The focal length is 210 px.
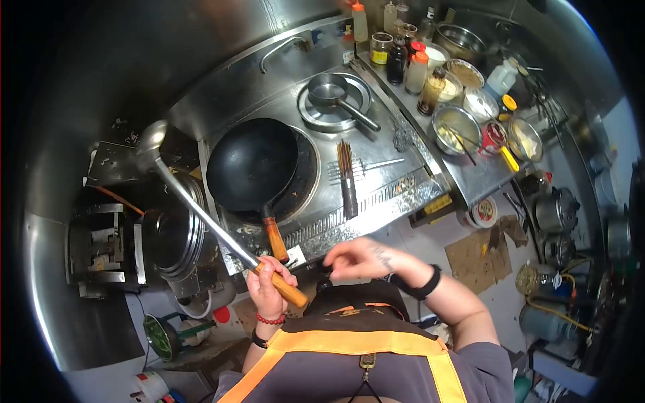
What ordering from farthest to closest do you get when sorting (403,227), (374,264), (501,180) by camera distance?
(403,227), (501,180), (374,264)

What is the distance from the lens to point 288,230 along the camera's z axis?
28.98 inches

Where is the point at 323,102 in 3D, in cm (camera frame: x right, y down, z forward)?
(-2.5, -42.7, 74.7)

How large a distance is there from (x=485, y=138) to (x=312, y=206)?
684 millimetres

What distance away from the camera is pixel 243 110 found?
0.807 metres

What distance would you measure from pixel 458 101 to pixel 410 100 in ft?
0.751

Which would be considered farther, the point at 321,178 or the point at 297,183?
the point at 321,178

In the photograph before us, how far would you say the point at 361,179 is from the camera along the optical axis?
75.1 centimetres

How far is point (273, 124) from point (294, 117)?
20.2 cm

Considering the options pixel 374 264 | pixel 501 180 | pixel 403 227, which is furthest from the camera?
pixel 403 227

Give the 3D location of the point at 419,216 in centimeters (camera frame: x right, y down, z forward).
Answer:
(56.9, 4.1, 124.3)

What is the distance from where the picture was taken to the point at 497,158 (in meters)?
0.604

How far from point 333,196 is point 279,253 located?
1.041ft

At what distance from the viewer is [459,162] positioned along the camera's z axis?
0.621 meters

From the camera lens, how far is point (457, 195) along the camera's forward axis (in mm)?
634

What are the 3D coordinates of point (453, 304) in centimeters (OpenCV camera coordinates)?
(21.7, 16.7, 29.1)

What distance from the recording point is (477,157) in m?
0.614

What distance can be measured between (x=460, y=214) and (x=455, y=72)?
3.442 feet

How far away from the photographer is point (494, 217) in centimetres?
112.7

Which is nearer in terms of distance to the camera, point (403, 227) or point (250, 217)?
point (250, 217)

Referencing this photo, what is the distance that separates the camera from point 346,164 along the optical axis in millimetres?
707

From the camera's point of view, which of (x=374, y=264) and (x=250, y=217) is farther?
(x=250, y=217)

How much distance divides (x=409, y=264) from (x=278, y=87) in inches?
37.61
